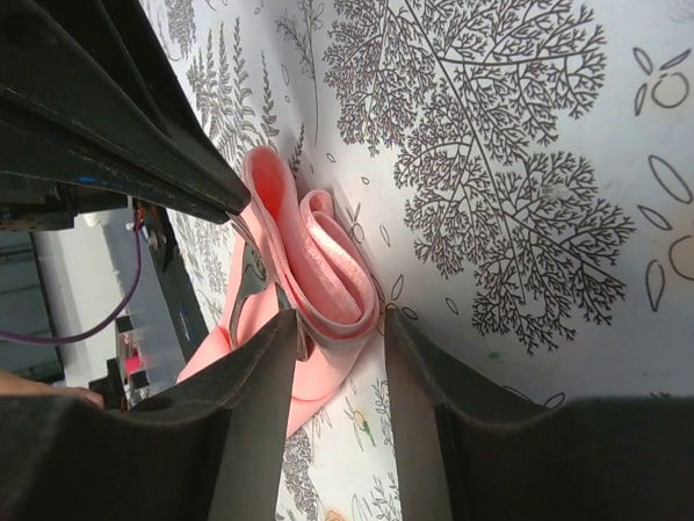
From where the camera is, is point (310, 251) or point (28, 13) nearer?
point (28, 13)

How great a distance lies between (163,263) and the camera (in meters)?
0.452

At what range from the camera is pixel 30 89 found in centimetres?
9.6

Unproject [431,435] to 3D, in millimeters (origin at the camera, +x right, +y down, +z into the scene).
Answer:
(13, 27, 70)

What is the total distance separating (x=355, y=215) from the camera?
0.160m

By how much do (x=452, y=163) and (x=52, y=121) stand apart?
98 millimetres

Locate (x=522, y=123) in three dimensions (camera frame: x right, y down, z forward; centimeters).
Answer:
(3.9, -3.0, 10.0)

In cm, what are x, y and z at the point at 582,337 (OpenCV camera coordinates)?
(5.1, 1.7, 9.8)

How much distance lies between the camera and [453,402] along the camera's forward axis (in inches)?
2.92

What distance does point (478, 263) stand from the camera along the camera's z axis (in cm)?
11.8

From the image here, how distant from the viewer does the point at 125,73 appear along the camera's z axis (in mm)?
125

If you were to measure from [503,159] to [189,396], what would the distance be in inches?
3.29

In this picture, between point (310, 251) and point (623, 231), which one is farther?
point (310, 251)

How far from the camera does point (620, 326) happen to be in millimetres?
91

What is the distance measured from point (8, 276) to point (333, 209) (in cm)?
247.3

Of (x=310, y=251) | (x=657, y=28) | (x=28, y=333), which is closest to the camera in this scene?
(x=657, y=28)

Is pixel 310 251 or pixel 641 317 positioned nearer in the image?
pixel 641 317

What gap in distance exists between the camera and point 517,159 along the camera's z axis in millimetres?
103

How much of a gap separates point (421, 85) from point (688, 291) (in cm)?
7.8

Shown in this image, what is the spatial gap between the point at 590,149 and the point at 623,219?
1.5 cm

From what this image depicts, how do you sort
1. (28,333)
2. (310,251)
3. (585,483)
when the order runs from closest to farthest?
(585,483)
(310,251)
(28,333)

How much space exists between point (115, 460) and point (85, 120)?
0.094m

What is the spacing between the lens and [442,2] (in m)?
0.111
